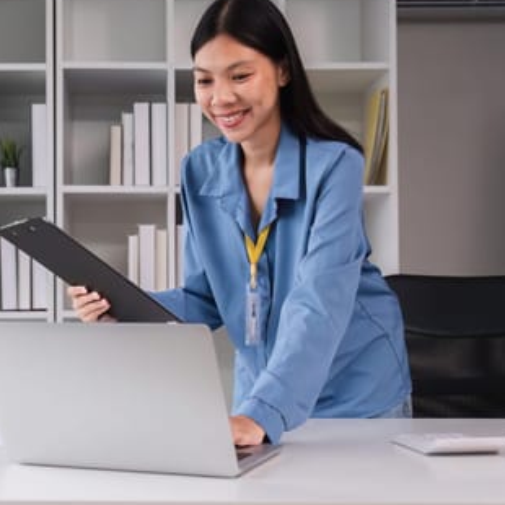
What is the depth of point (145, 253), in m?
3.021
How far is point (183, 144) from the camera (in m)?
3.033
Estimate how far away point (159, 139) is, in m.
3.010
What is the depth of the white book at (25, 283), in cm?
302.9
